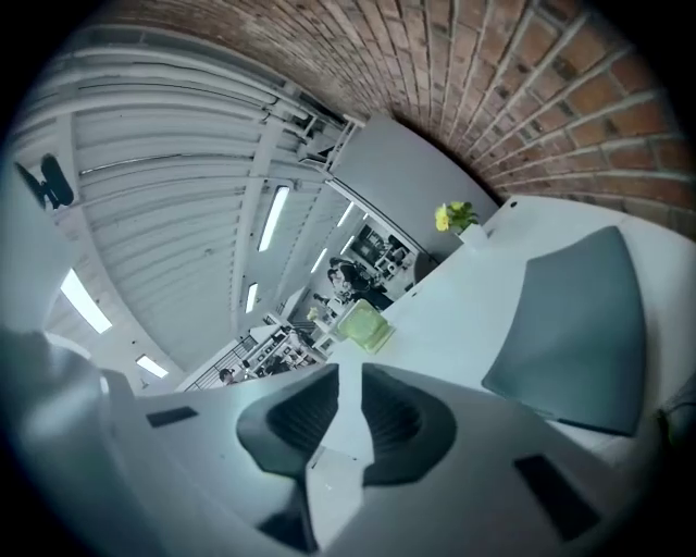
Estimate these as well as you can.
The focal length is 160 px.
1. How far does the point at (489, 287) lie from the point of view of this shot? (in metres) Digits only.
0.27
2. How far from the camera would you say the point at (203, 333) is? (in metres) Digits only.
3.08
3. With the point at (260, 213) as zero, what's the depth of the point at (355, 251)? (in metres) Digits only.
2.44
4. Camera distance of the point at (197, 242)? (in metres) Digits only.
1.76
5. The point at (197, 242) is how far from the point at (260, 213)? (in metres) Digits only.
1.09
